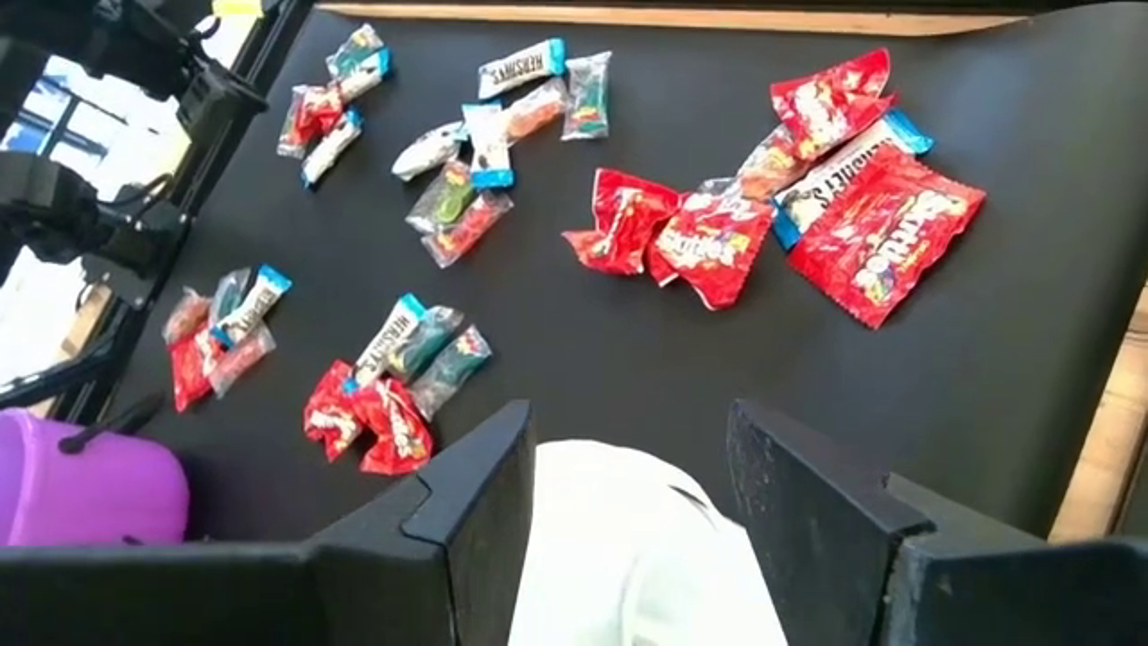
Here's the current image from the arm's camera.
- the red candy located at (890, 223) real width: 8 cm
- camera-to-red candy located at (890, 223) distance: 30 cm
